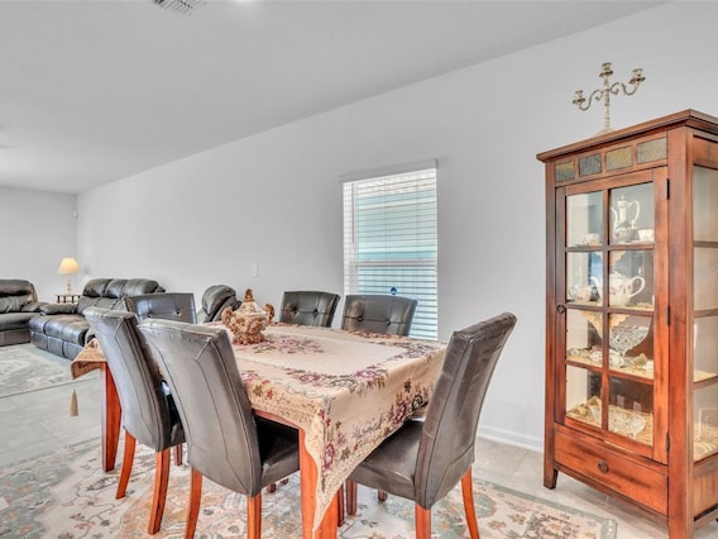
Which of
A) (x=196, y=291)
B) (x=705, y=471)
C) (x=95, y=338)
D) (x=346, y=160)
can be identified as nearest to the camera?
(x=705, y=471)

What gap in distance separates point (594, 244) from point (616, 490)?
1.12 m

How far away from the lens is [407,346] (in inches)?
80.7

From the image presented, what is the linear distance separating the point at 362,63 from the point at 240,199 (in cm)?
224

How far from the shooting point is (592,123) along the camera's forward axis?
242 cm

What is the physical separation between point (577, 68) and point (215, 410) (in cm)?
268

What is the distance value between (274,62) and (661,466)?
3.05m

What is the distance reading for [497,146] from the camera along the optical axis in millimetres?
2761

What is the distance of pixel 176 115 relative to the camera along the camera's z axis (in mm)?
3723

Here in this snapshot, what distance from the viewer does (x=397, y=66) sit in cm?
284

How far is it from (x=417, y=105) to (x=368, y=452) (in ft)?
8.38

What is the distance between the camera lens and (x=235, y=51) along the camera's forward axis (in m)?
2.59

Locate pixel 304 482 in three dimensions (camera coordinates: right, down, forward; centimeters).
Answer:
(-18, 71, 137)

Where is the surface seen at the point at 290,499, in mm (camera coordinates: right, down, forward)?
(-348, 1153, 2059)

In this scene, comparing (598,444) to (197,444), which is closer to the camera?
(197,444)

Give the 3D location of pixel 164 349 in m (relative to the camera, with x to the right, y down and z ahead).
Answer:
(-0.69, 0.29, 1.45)

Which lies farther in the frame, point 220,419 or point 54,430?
point 54,430

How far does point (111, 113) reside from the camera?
3.64 metres

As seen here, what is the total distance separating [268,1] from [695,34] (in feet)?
7.22

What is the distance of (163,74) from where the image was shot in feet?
9.47

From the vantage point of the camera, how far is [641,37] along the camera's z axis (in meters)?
2.28

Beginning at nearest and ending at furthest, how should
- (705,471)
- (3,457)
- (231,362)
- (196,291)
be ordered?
1. (231,362)
2. (705,471)
3. (3,457)
4. (196,291)
